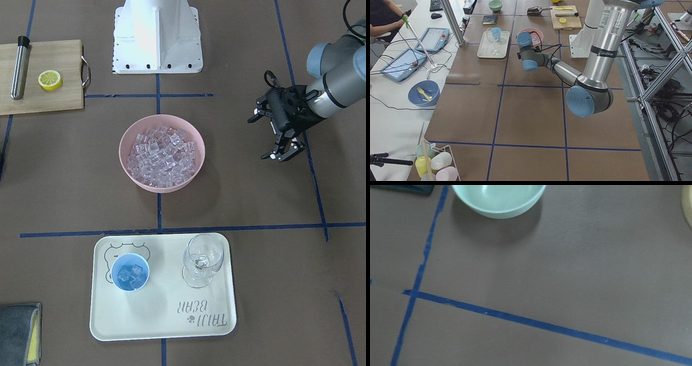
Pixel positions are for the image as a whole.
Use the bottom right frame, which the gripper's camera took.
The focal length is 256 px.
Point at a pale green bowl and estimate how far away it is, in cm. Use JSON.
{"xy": [498, 196], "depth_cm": 37.8}
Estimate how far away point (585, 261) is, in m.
0.36
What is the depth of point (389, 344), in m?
0.38
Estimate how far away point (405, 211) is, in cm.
39.9
